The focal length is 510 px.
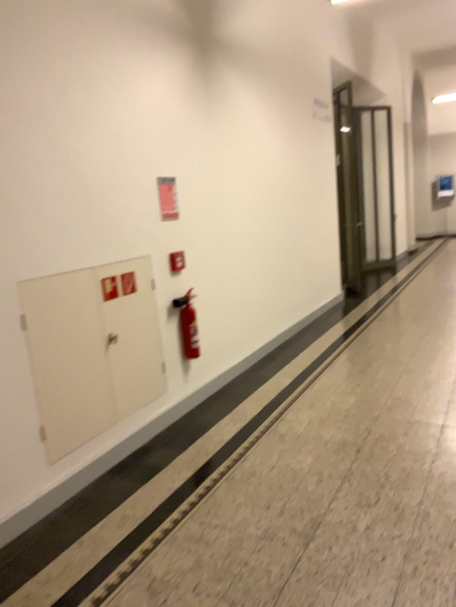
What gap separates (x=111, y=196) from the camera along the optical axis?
316cm

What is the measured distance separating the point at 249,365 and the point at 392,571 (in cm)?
276

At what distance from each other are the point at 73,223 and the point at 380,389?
2.49 meters

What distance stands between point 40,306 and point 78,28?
5.16 feet

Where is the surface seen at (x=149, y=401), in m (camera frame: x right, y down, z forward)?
(-0.53, 0.71, 3.51)

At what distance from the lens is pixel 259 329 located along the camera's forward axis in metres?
4.93

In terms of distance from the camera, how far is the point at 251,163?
4.80 meters

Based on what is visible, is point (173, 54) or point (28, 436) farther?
point (173, 54)

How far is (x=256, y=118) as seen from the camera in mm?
4863

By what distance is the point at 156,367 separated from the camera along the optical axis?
3.58 meters

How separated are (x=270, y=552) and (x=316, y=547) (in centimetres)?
19

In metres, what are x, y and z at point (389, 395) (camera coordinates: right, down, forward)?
(1.18, 0.72, 3.70)

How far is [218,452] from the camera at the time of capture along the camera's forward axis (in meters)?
3.07

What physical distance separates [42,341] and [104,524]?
0.97 metres

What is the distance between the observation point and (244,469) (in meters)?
2.86

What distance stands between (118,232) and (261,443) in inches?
62.5

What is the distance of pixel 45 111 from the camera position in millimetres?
2678

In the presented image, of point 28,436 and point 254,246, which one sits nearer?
point 28,436

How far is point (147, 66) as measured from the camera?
3.43 m

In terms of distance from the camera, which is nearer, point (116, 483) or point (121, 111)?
point (116, 483)

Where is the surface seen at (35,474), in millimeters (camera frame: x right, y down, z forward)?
(-985, 915, 2631)

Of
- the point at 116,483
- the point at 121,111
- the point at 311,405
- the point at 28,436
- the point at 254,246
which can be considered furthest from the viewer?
the point at 254,246

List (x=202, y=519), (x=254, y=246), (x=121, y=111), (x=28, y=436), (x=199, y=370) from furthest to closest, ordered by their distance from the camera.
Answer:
(x=254, y=246) → (x=199, y=370) → (x=121, y=111) → (x=28, y=436) → (x=202, y=519)
